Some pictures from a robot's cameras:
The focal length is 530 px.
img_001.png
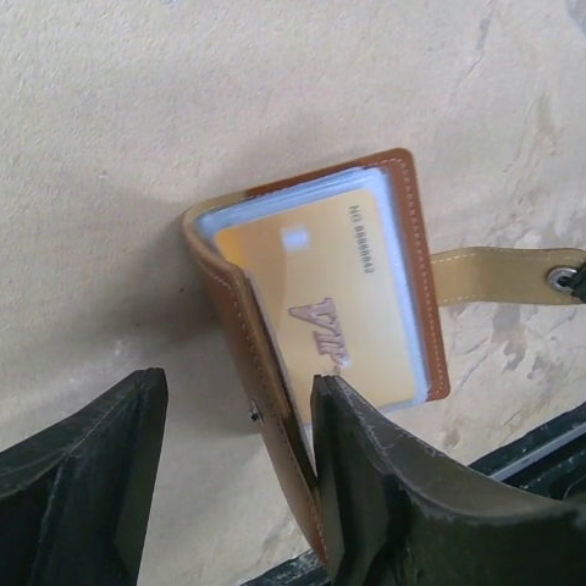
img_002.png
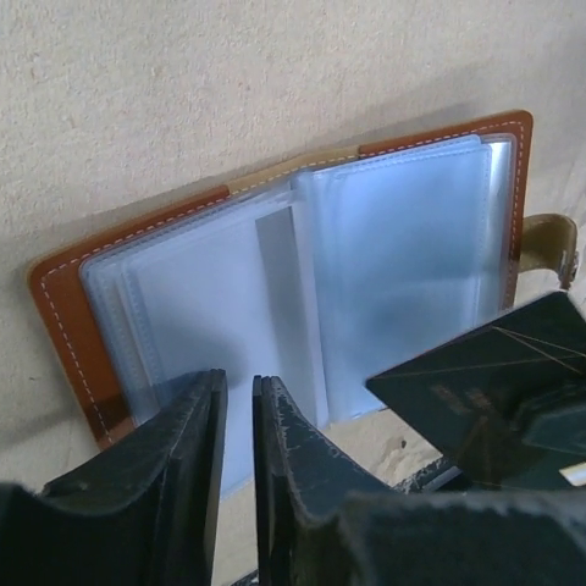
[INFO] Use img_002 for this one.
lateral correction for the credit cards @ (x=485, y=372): right
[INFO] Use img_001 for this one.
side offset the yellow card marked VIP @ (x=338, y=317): 0.032 meters to the right
